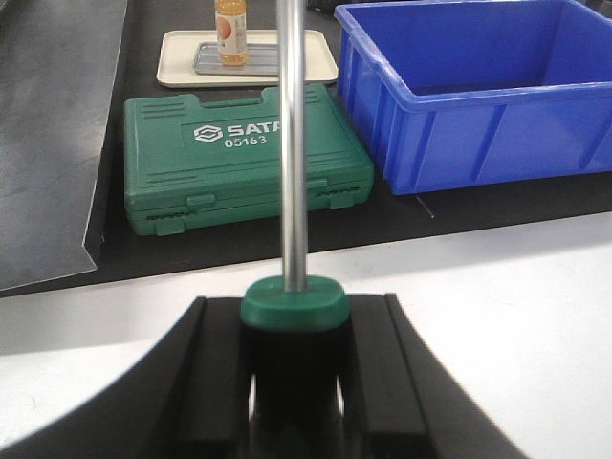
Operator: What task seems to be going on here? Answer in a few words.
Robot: Gripping and moving a hand tool
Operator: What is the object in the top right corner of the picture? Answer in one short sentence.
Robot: It is an open blue plastic bin.
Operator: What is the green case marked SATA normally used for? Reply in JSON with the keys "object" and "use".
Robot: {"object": "green SATA case", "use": "storing and carrying tools"}
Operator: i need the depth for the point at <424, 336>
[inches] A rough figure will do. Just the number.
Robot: 23
